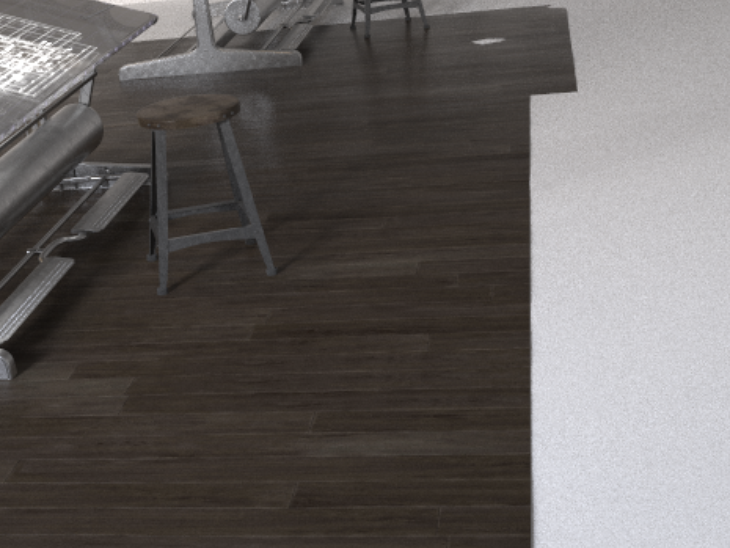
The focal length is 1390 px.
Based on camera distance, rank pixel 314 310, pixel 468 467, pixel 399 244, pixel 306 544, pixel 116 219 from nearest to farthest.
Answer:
1. pixel 306 544
2. pixel 468 467
3. pixel 314 310
4. pixel 399 244
5. pixel 116 219

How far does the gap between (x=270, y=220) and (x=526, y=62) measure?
2.31 m

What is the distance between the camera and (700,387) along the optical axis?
3.28m

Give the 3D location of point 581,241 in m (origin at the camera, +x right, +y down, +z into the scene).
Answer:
(0.64, -0.10, 4.26)

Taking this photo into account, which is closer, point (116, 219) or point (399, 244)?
point (399, 244)

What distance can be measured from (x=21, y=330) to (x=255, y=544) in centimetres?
146

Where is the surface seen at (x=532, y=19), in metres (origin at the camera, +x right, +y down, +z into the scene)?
(0.90, -1.37, 7.55)

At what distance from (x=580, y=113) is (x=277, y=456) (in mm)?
2908

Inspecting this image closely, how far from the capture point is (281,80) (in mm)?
6774

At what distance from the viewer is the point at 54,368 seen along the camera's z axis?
12.1 feet

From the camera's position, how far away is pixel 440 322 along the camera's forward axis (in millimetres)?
3757

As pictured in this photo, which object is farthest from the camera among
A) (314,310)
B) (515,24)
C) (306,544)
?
(515,24)

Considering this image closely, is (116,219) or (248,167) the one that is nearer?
(116,219)

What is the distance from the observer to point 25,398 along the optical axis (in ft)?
11.6

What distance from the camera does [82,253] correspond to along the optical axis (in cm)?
458

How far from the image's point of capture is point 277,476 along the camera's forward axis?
3.04 m

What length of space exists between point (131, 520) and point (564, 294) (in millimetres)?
1482

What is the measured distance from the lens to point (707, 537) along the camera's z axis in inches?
106

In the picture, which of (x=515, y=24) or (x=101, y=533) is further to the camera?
(x=515, y=24)

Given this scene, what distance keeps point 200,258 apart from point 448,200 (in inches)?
34.9

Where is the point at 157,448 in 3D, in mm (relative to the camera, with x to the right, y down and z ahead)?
(-478, 402, 3206)

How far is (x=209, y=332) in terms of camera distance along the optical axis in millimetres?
3834

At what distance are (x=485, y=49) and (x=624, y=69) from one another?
910 millimetres
